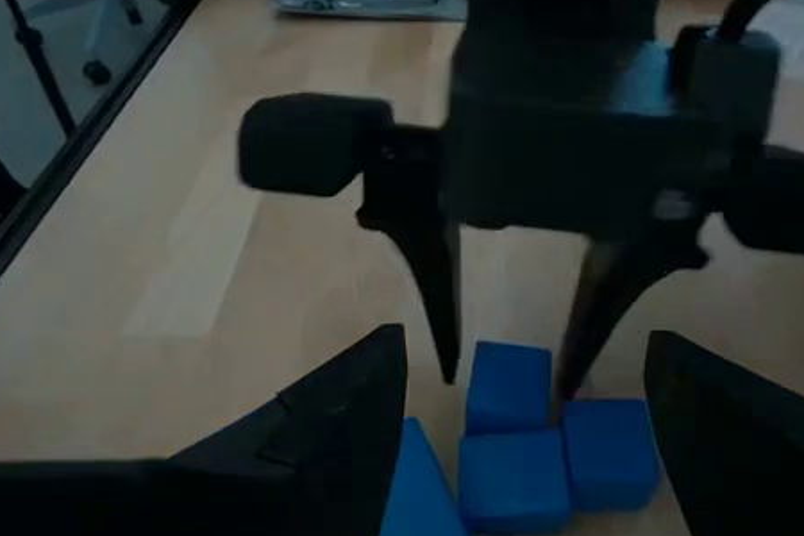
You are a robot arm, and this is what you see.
hand-cam up/down offset from the gripper axis to the blue block at (511, 465):
Down: 3 inches.
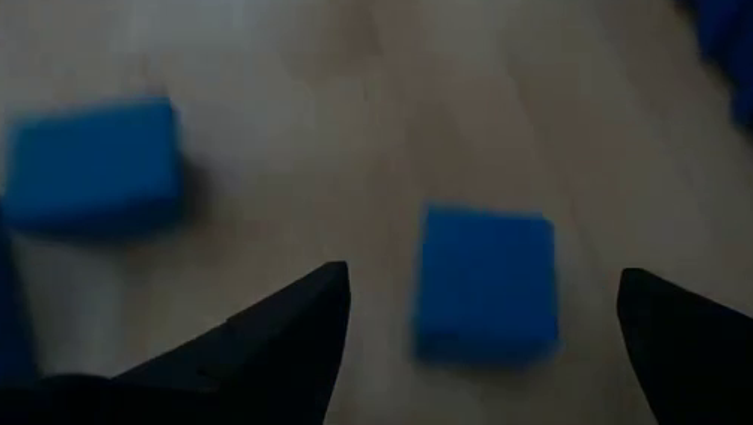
hand-cam up/down offset from the gripper axis to the blue block at (94, 162):
Up: 1 inch.
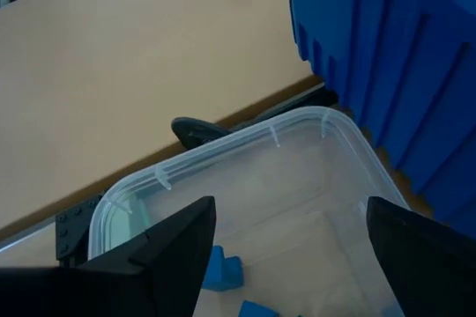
hand-cam up/down offset from the gripper axis to the blue block at (224, 278):
Down: 5 inches.
